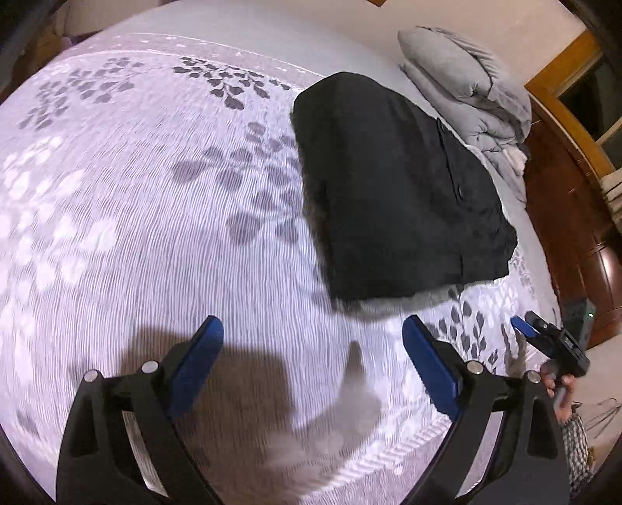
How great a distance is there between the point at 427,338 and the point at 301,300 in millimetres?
98

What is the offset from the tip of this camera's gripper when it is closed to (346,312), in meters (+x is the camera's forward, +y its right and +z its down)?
(0.053, 0.027, 0.009)

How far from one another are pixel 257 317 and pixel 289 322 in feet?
0.074

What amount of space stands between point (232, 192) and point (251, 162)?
0.046m

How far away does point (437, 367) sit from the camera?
0.244 feet

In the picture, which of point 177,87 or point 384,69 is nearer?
point 177,87

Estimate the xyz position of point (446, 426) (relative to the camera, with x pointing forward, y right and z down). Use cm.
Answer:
(18.5, 14.7, 18.7)

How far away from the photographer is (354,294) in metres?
0.162

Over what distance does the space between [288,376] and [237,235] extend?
0.105 m

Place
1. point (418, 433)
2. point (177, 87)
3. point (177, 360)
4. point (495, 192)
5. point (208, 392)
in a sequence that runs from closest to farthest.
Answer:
point (177, 360)
point (208, 392)
point (418, 433)
point (177, 87)
point (495, 192)

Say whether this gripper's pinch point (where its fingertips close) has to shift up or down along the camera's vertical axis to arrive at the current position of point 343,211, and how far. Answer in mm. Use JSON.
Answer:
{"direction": "up", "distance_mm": 65}

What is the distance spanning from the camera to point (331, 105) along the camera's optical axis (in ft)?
0.633

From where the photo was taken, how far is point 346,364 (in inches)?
6.49

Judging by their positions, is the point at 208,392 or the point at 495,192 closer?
the point at 208,392

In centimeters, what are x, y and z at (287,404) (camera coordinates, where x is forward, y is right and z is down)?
(13.5, -1.7, 9.6)

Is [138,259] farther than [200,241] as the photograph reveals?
No

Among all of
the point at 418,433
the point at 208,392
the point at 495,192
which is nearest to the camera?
the point at 208,392

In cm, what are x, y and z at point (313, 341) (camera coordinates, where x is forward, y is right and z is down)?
(16.1, 0.0, 5.9)

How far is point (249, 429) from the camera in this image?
0.383 feet

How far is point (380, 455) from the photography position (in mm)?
144

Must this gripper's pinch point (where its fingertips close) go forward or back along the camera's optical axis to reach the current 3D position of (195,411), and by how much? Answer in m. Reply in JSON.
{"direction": "back", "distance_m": 0.024}

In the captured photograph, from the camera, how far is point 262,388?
0.133 metres

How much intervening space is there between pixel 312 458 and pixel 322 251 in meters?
0.164

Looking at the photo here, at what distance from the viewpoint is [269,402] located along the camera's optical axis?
0.131 meters

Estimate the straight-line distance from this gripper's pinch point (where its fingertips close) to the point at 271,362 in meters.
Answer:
0.044

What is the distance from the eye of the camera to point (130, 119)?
16.1cm

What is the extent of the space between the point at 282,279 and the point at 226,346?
62 mm
